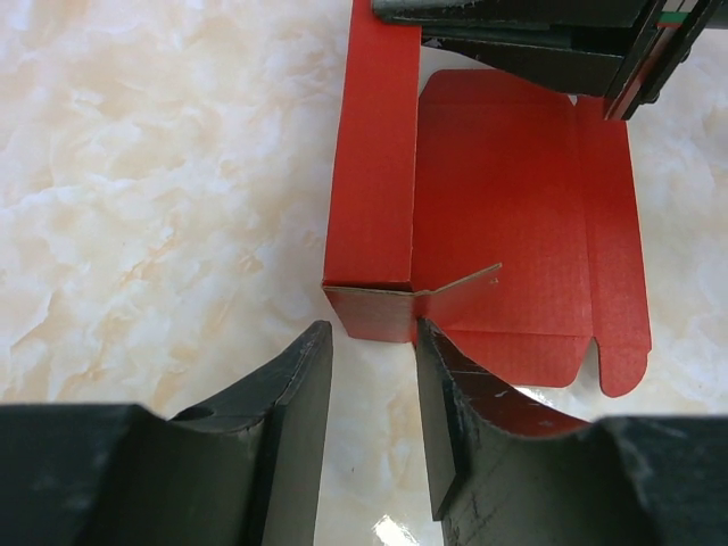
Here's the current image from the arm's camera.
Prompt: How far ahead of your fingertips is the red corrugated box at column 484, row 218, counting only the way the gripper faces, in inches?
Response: About 2.8 in along the axis.

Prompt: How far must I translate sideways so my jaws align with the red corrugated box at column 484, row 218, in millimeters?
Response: Approximately 51 mm right.

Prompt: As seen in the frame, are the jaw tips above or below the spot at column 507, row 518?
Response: In the frame, the jaw tips are above the spot at column 507, row 518.

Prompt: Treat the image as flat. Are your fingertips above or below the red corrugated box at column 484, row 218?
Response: The fingertips appear below the red corrugated box at column 484, row 218 in the image.

